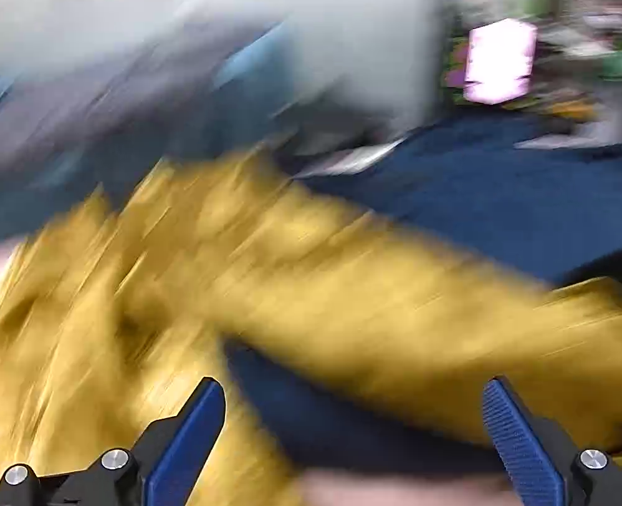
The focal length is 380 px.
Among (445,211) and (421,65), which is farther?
(421,65)

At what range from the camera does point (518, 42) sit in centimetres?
61.9

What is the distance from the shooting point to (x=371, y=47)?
1.282 m

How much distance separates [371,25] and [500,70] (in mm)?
723

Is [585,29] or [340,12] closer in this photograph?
[585,29]

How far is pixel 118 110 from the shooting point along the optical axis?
839mm

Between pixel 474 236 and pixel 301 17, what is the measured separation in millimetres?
1300

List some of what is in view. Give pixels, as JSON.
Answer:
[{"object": "navy garment", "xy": [571, 209]}]

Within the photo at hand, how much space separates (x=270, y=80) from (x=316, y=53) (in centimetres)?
54.9

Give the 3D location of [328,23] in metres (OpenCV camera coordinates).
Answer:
(0.045, -0.856, 1.239)

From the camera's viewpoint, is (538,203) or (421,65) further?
(421,65)

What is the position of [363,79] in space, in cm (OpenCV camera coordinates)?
(19.4, -69.0, 139.4)

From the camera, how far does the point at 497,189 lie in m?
0.313

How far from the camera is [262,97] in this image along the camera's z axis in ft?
3.113

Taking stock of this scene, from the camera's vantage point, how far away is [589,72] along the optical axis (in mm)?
628

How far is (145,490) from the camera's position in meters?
0.065

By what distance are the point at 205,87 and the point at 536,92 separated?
29.36 inches

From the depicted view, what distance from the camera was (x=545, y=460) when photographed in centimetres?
6.5
